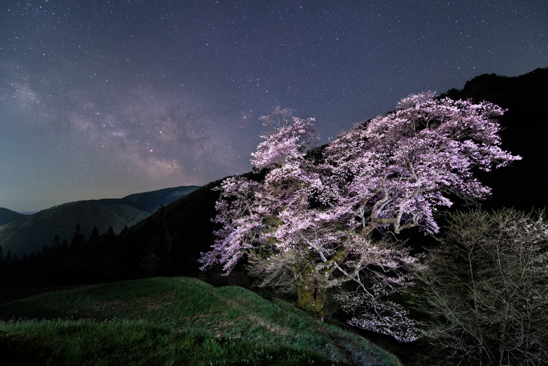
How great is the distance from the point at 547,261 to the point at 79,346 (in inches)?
675

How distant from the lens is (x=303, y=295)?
15.9 metres

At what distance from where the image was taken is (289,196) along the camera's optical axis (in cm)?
1631

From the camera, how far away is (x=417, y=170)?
48.1 feet

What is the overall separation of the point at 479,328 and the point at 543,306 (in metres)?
2.60

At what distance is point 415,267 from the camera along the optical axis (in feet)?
45.0

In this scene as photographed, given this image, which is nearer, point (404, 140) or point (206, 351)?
point (206, 351)

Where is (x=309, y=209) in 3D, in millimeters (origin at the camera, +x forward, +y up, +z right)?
(18172, -2001, 2674)

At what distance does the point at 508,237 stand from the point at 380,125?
9.01 meters

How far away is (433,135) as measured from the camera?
1293 centimetres

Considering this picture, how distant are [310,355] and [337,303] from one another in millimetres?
15668

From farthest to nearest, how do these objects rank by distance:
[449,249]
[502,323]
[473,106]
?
1. [449,249]
2. [473,106]
3. [502,323]

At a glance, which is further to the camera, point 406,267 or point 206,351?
point 406,267

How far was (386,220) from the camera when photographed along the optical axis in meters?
14.2

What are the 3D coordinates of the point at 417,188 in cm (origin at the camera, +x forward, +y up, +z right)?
(1373, -31, 825)

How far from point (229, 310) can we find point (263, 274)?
6.19 m

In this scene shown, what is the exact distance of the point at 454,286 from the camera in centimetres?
1380

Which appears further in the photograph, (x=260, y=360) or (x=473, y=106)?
(x=473, y=106)

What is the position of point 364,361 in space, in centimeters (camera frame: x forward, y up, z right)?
(964, -724, 365)

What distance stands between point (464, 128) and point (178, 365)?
52.5 feet

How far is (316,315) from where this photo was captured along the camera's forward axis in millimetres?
14945

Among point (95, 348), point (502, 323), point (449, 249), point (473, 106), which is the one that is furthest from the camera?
point (449, 249)

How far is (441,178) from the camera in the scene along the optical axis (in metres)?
14.0
